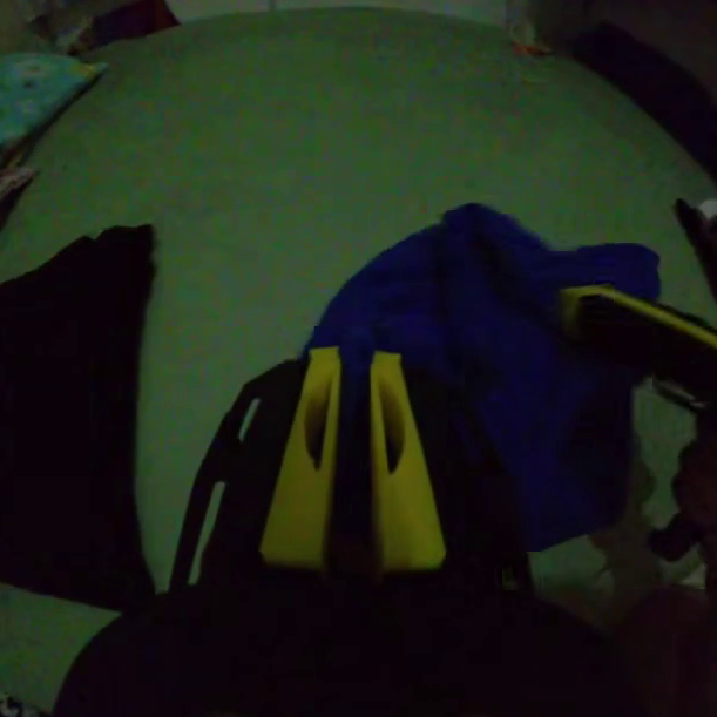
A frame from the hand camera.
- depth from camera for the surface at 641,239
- 320 millimeters.
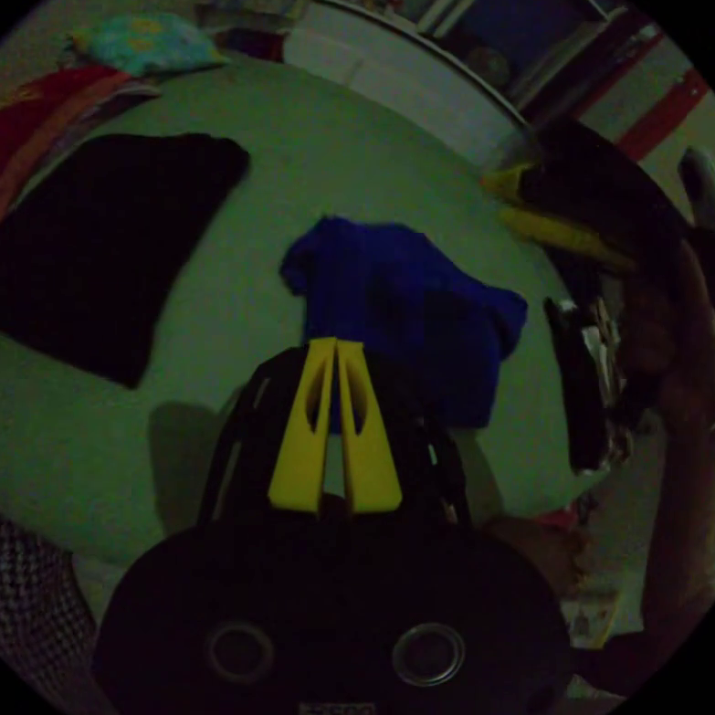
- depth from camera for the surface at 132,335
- 151 millimeters.
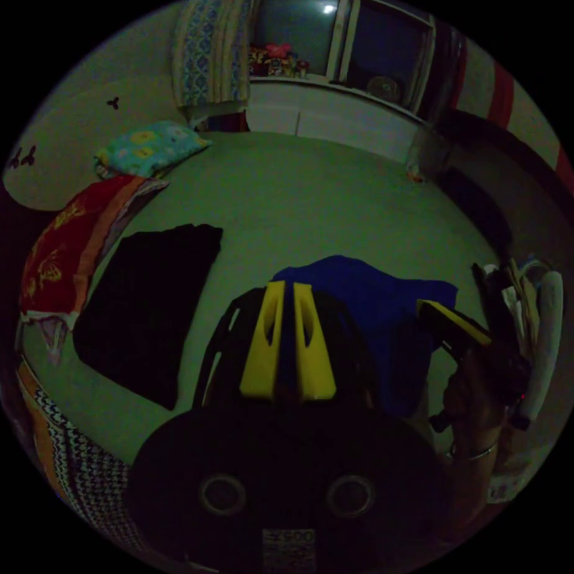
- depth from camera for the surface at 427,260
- 355 millimeters.
